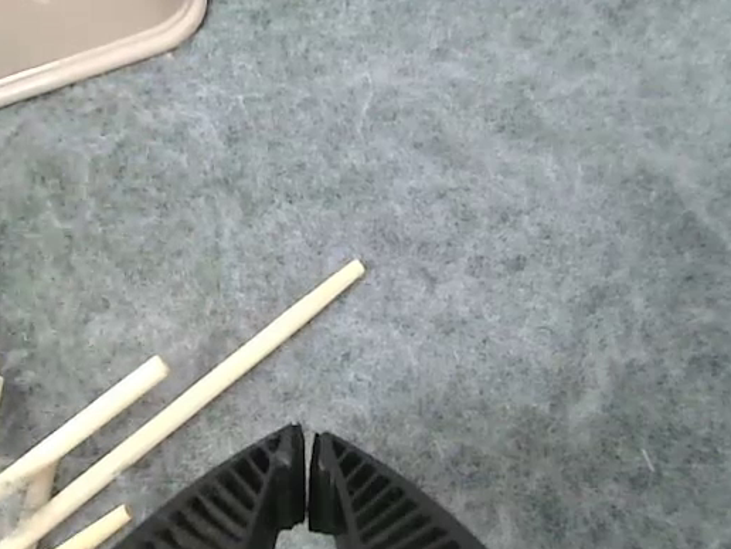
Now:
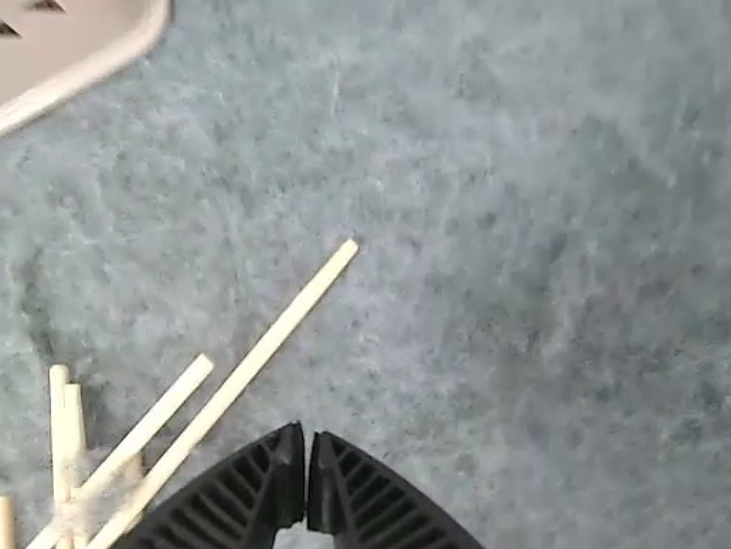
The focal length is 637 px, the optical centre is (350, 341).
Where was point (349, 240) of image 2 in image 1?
[353, 263]
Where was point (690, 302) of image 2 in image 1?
out of view
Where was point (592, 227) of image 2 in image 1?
[639, 283]
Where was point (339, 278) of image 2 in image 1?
[335, 303]
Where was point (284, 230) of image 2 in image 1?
[282, 243]
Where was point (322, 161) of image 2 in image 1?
[338, 177]
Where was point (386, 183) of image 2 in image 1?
[406, 210]
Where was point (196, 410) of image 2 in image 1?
[131, 429]
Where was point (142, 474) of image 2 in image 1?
[48, 495]
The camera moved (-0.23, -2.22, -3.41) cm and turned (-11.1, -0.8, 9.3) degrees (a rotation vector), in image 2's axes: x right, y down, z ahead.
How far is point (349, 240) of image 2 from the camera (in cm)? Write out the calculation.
In image 1: (353, 263)
Lens distortion: small
With the camera's turn undone = (353, 263) rotated by (11.1, 0.8, -9.3) degrees = (339, 133)
Parallax in y = 133 - 240 = -107 px
Pixels from centre = 133 - 341 = -208 px
Depth = (focal length * move down - pixels from centre * move ahead) / parallax = (637 * (-2.22) - (-208) * (-3.41)) / (-107) = (-1414.14 - 709.28) / (-107) = -2123.42 / (-107) = 19.8 cm
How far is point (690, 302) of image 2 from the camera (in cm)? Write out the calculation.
In image 1: out of view, so can't triangulate
Depth by eye ~ 17.7 cm
